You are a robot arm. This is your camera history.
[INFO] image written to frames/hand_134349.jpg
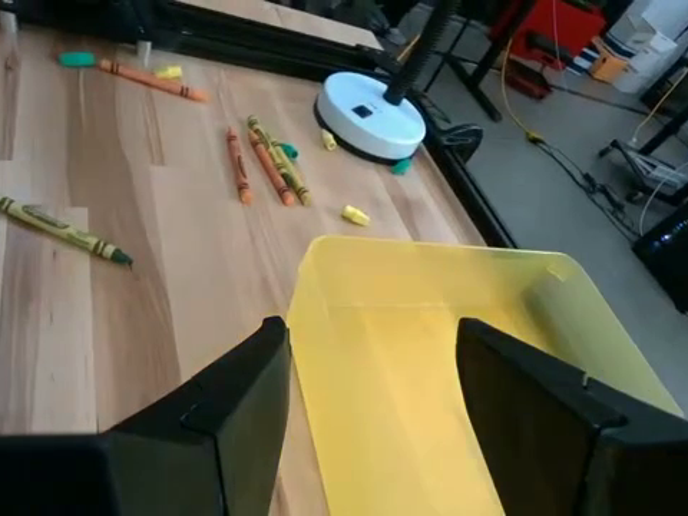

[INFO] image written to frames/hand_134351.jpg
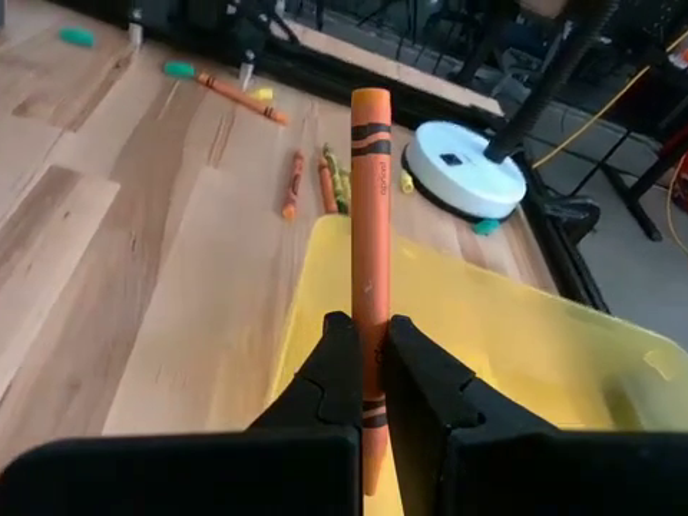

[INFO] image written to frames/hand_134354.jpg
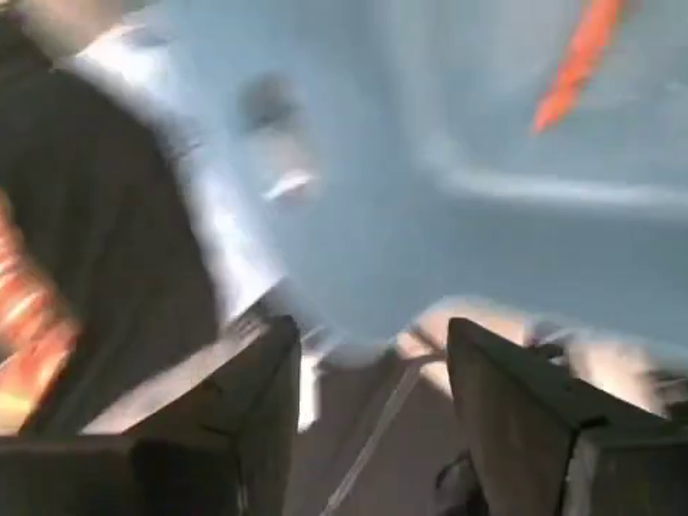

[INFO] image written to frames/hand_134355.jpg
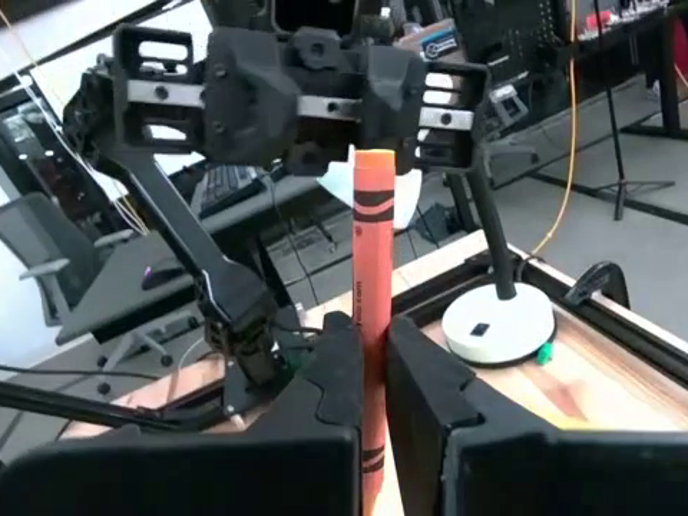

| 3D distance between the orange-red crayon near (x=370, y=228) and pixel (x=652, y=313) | 189 cm |
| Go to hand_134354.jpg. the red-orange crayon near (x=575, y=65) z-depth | 19 cm |
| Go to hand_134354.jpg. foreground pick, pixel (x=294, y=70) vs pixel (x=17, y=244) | pixel (x=294, y=70) |
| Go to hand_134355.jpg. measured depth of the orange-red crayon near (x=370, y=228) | 9 cm |
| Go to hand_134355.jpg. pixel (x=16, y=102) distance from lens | 303 cm |
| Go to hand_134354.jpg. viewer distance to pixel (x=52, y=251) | 44 cm |
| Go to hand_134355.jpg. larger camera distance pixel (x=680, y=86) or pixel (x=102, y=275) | pixel (x=680, y=86) |
